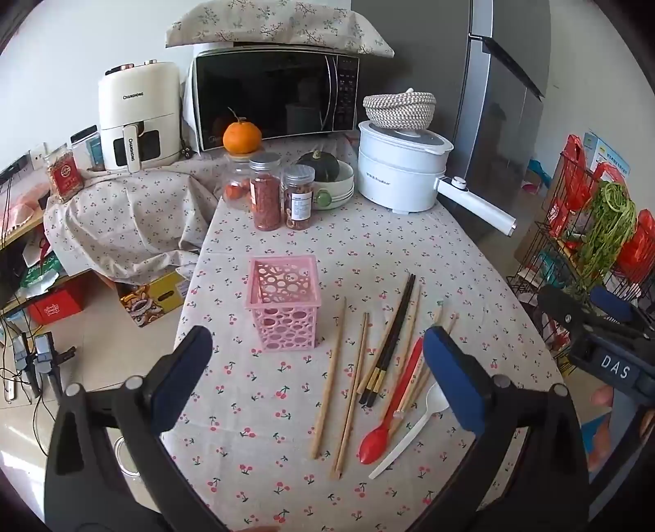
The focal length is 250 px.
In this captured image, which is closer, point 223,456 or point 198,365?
point 198,365

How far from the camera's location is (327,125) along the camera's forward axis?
25.68 inches

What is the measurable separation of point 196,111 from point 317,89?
31.9 centimetres

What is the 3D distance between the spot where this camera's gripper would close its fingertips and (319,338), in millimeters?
210

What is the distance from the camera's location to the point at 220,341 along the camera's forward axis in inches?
12.29

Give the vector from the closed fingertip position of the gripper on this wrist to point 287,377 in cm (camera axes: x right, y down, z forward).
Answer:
(-3.4, 11.2, 15.1)

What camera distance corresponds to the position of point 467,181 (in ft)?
2.051

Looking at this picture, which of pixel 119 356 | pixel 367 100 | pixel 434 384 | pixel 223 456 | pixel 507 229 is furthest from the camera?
pixel 119 356

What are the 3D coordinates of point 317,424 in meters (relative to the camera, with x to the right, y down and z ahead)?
(0.001, 0.184, 0.233)

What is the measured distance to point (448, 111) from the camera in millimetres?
562

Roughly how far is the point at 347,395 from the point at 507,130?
936 millimetres

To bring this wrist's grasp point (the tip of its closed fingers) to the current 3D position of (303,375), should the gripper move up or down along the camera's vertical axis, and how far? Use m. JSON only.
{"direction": "down", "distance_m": 0.110}

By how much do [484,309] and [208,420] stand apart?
44.9 centimetres

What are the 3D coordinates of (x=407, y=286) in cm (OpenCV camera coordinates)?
(15.3, 4.9, 40.2)

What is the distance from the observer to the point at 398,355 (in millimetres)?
308

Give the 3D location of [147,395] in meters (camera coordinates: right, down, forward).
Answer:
(-0.053, 0.044, 0.057)

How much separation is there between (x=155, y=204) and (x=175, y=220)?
0.080 metres

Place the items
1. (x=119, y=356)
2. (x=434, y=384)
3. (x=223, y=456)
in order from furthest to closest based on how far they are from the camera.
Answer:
(x=119, y=356), (x=434, y=384), (x=223, y=456)

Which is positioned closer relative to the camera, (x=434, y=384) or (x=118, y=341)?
(x=434, y=384)

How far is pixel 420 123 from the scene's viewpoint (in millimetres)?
470

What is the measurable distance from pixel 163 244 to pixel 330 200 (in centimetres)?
47.5

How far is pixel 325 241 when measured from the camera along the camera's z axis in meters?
0.483

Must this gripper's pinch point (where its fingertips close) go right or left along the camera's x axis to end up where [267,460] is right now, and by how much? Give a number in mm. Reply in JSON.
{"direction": "left", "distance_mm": 51}

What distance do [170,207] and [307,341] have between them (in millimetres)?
504

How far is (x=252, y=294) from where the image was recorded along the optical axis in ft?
0.846

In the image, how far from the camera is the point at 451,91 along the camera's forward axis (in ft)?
1.705

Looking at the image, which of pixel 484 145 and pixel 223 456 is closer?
pixel 223 456
